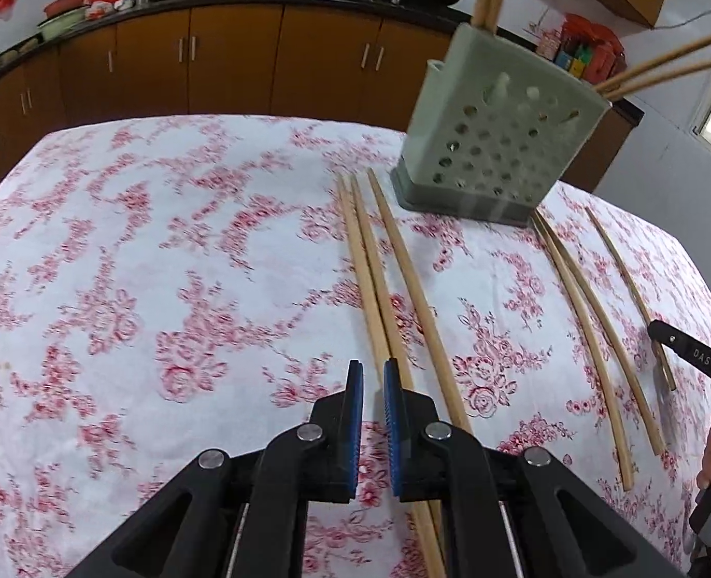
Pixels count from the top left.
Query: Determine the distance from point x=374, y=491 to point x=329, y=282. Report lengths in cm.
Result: 10.9 cm.
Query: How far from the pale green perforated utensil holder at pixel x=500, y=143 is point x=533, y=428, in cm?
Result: 18.3 cm.
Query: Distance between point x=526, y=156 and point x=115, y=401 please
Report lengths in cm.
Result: 29.2 cm.
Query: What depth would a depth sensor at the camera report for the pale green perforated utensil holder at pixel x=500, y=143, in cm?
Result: 18.8 cm.
